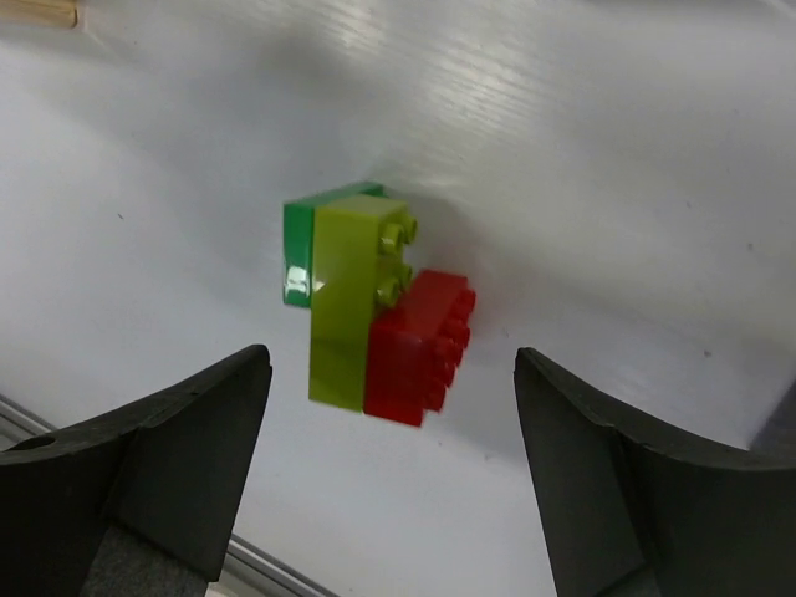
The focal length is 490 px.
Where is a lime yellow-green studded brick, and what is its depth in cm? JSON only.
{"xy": [361, 273], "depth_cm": 13.9}
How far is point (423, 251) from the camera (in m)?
0.20
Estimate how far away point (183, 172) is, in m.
0.22
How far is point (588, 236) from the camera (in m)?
0.18
